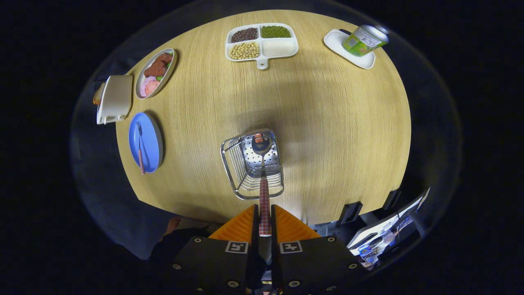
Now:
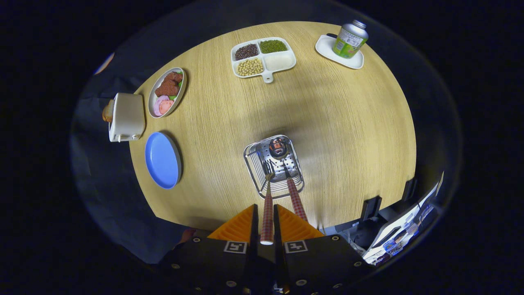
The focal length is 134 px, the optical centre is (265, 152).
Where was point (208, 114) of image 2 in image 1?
[193, 98]
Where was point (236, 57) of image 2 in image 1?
[232, 40]
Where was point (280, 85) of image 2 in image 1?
[275, 73]
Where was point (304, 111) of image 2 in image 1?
[297, 104]
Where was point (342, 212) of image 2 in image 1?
[321, 213]
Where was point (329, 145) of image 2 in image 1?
[318, 144]
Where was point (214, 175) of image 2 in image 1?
[194, 162]
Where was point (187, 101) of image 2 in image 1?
[173, 83]
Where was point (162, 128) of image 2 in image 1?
[146, 109]
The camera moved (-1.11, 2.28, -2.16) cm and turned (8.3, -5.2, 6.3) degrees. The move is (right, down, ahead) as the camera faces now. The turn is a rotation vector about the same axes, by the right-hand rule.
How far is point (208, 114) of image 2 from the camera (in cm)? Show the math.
Match in image 1: (193, 98)
Lens distortion: too large to triangulate
Depth by eye ≈ 30.4 cm
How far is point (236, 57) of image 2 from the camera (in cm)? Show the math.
Match in image 1: (232, 40)
Lens distortion: too large to triangulate
Depth by eye ≈ 25.9 cm
